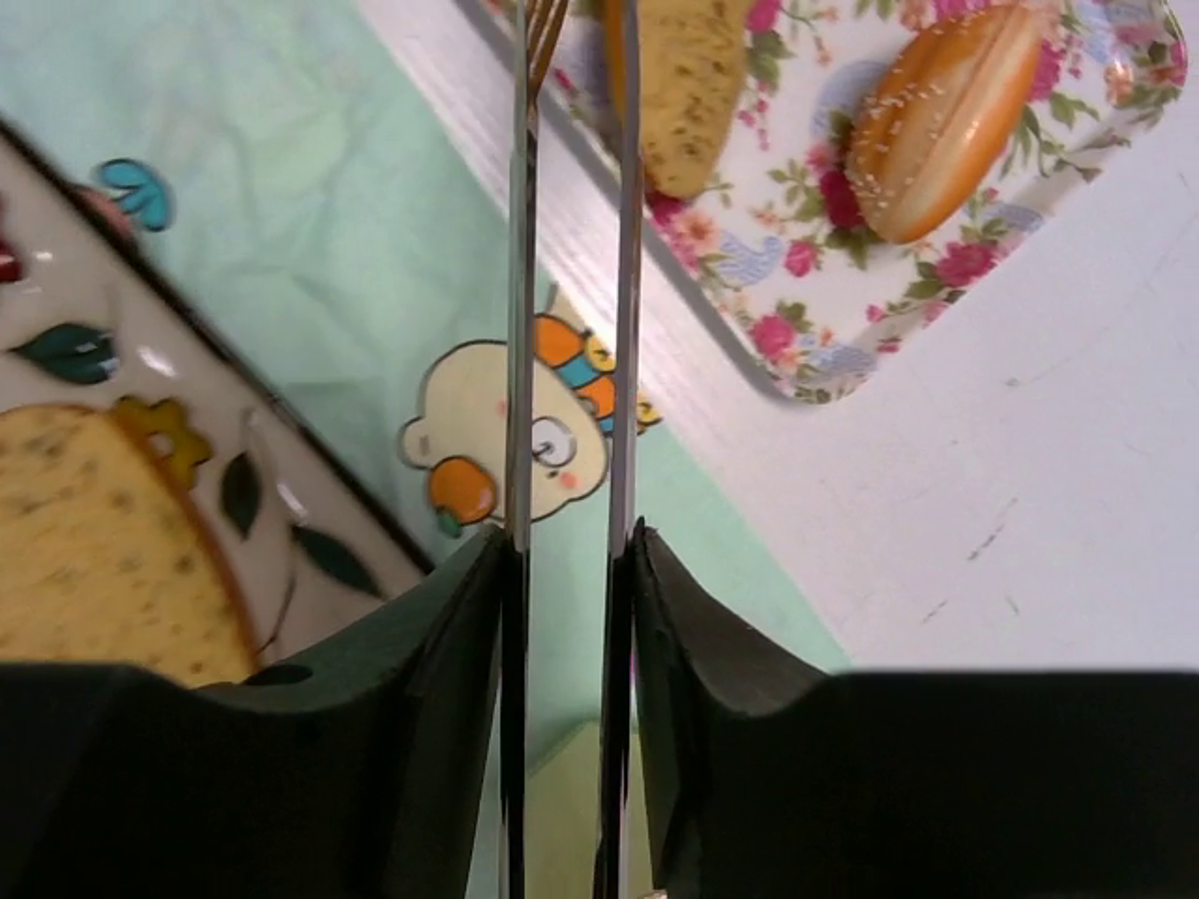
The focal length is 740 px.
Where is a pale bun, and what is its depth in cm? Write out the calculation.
Location: (933, 126)
Endpoints: (891, 69), (1003, 146)
Apparent span = sqrt((1003 - 891)^2 + (146 - 69)^2) = 136 px
Real span ≈ 4.5 cm
Distance from the camera = focal length * real span / apparent span = 740 * 4.5 / 136 = 24.5 cm
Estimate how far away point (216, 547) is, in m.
0.23
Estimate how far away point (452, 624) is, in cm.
9.5
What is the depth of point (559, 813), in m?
0.23
